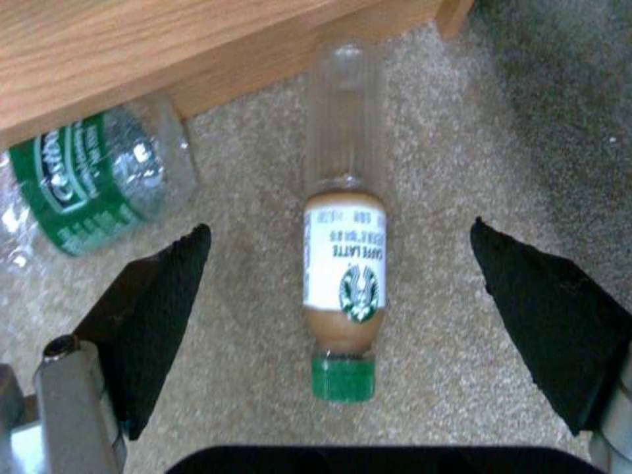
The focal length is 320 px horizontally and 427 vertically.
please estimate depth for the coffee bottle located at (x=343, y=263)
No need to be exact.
0.18 m, roughly.
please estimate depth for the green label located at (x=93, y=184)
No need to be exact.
0.18 m, roughly.
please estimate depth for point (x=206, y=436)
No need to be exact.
0.22 m, roughly.
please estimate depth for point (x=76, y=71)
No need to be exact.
0.17 m, roughly.
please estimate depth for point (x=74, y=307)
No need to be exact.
0.23 m, roughly.
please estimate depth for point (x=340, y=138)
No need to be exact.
0.21 m, roughly.
